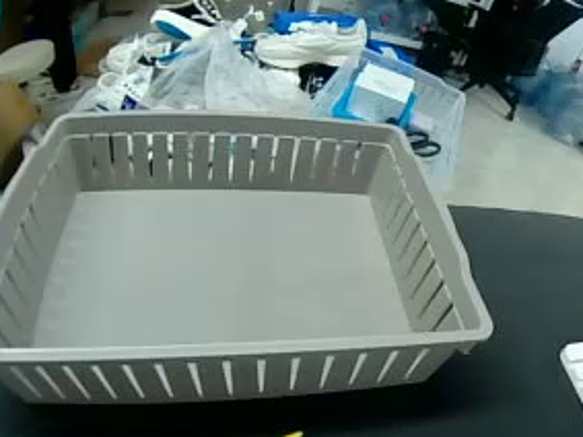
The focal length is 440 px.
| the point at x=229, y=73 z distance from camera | 0.89 metres. |
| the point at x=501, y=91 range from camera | 2.67 metres. |
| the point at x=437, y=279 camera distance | 0.30 metres. |
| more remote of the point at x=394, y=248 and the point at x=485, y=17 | The point at x=485, y=17. |
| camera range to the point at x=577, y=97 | 2.32 metres. |
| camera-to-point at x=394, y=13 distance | 2.88 metres. |
